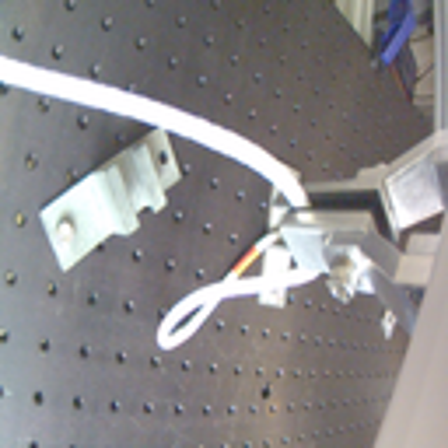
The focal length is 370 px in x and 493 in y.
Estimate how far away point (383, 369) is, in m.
0.44
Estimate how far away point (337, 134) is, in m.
0.35
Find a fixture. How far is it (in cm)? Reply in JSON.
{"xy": [117, 201], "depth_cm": 18.7}
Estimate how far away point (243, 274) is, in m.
0.28
